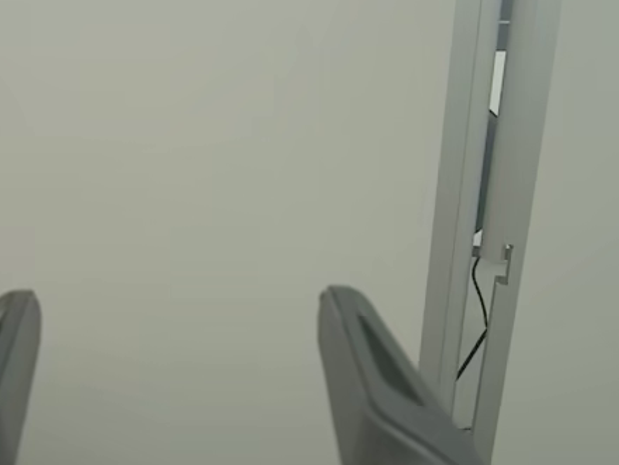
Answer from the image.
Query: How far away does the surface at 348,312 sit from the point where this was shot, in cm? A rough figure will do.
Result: 10 cm
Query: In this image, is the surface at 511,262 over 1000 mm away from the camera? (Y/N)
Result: N
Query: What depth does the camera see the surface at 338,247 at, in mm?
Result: 617 mm
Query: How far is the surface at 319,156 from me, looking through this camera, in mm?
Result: 606 mm
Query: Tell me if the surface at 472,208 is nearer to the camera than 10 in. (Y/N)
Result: N
